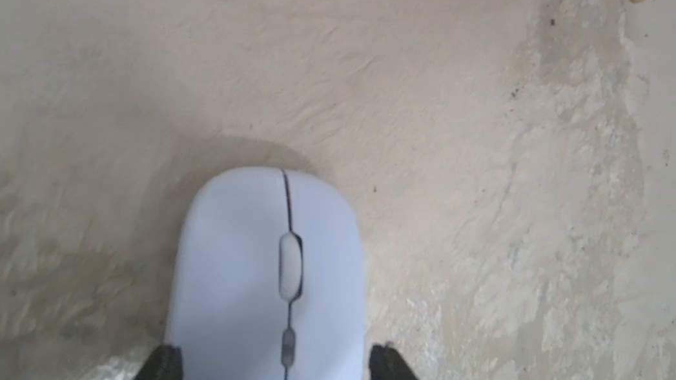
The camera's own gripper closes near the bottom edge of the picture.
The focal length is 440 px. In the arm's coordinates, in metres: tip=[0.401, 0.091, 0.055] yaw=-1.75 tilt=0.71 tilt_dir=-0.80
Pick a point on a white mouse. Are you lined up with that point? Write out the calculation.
White mouse: at (261, 255)
Where the gripper would land if lowered vertically: (254, 352)
Gap right in the picture ≈ 0.002 m
Gap up in the picture ≈ 0.021 m
Picture right, in the arm's axes = (cos(yaw), sin(yaw)) = (cos(-1.75), sin(-1.75)) = (-0.178, -0.984)
Picture up, in the arm's axes = (-sin(yaw), cos(yaw)) = (0.984, -0.178)
Move = gap right × picture right + gap up × picture up = 0.002 × (-0.178, -0.984) + 0.021 × (0.984, -0.178) = (0.020, -0.006) m
Goal = tip + move = (0.401, 0.091) + (0.020, -0.006) = (0.421, 0.085) m
Length of the move = √(0.020² + (-0.006)²) = 0.021 m
Lined up (within 0.02 m)? 0.021 ≥ 0.02, so no
